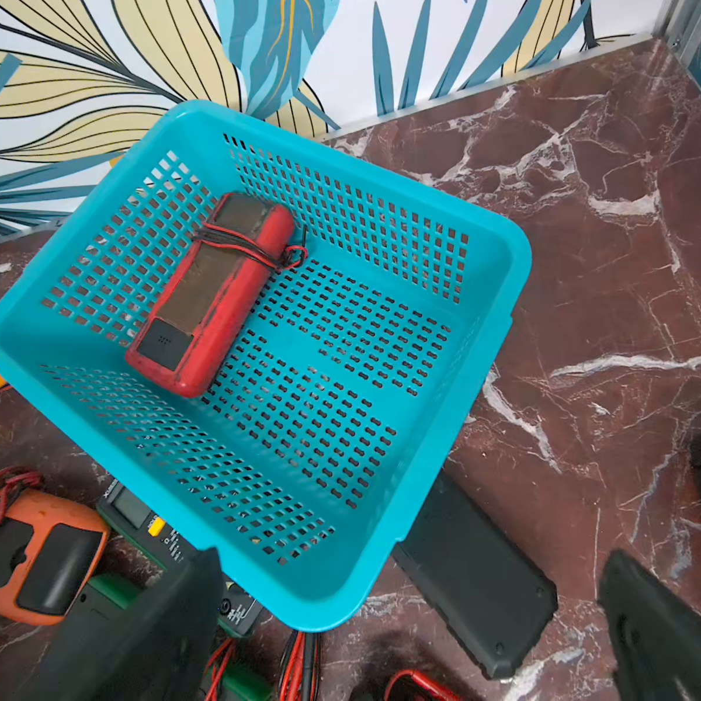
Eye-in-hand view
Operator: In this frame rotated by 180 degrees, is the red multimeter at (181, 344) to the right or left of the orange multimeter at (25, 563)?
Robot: left
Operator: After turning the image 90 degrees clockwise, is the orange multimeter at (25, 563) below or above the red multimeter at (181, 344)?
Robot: above
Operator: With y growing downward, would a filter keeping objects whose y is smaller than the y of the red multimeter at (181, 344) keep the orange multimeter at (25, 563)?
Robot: no
